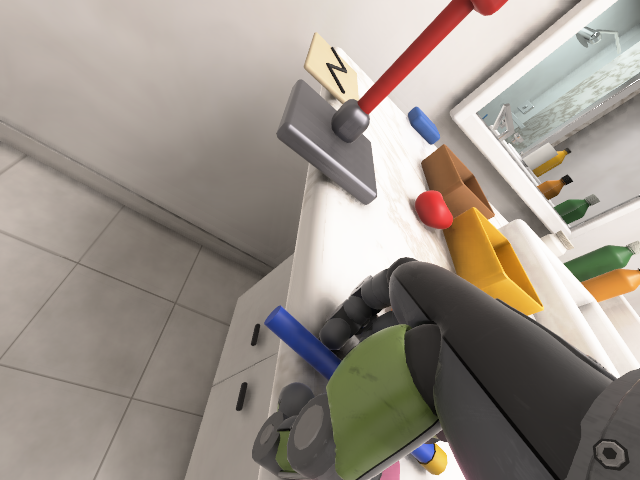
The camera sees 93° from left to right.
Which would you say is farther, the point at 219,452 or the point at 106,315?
the point at 106,315

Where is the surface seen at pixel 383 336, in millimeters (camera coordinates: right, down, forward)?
(19, 29, 89)

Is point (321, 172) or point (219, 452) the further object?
point (219, 452)

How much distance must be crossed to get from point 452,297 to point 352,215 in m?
0.184

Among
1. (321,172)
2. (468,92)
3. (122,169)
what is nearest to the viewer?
(321,172)

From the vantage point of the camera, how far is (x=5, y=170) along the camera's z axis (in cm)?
90.0

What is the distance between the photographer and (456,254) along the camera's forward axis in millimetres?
378

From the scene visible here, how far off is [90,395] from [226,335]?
0.408 metres

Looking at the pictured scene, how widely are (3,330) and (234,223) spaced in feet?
2.166

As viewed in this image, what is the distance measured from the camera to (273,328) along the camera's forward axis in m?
0.144

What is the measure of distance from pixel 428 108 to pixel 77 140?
1033 mm

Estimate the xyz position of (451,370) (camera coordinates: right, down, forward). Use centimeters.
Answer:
(3.0, 3.0, 7.0)

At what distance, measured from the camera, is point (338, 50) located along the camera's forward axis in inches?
23.17

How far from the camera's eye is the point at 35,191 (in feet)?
3.029

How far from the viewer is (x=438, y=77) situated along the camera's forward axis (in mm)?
738

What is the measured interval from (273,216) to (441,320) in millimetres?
1035

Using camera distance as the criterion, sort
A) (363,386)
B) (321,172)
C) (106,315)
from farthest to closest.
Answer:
(106,315)
(321,172)
(363,386)

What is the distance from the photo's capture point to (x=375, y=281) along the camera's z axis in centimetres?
15.2

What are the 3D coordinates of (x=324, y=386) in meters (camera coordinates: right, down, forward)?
(0.002, 0.075, 0.154)

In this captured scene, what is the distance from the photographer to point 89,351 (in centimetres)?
81.1

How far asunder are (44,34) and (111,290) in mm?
676

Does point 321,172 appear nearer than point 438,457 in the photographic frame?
No

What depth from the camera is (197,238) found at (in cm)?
118.8
